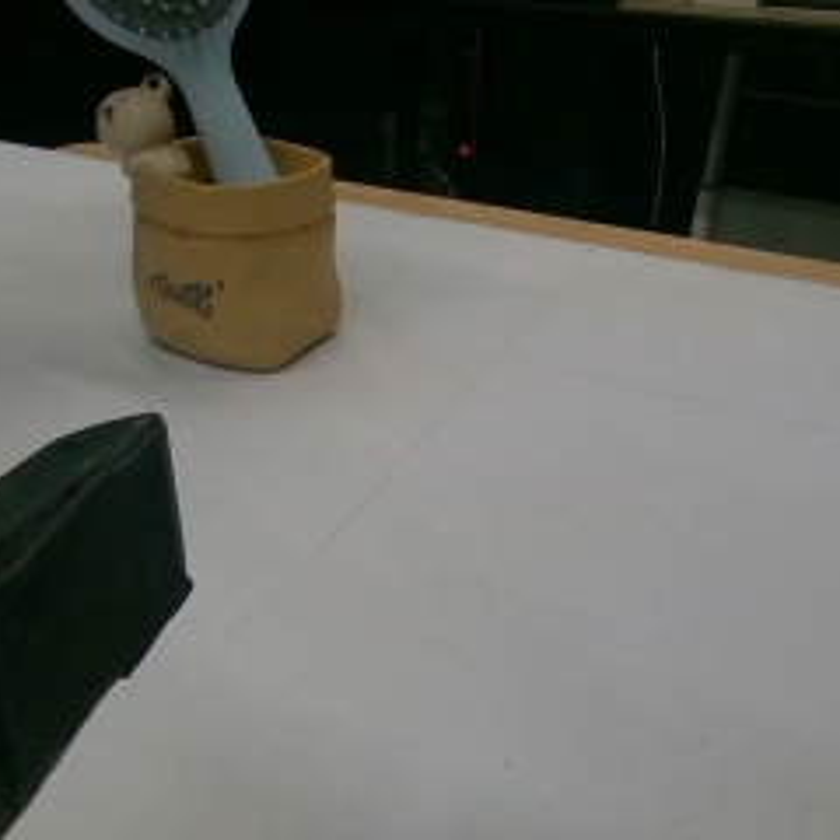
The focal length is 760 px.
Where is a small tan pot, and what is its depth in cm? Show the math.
Location: (236, 243)
Edge pixels: (133, 259), (329, 251)
Span in the image = sqrt((329 - 133)^2 + (259 - 251)^2) = 196 px
Actual span ≈ 7.7 cm
Distance from the camera = focal length * actual span / span in the image = 760 * 7.7 / 196 = 29.9 cm
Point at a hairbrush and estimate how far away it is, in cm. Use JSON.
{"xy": [187, 47], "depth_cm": 27.2}
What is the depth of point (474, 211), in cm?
52.7
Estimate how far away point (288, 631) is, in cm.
19.8
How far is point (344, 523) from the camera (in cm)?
23.5
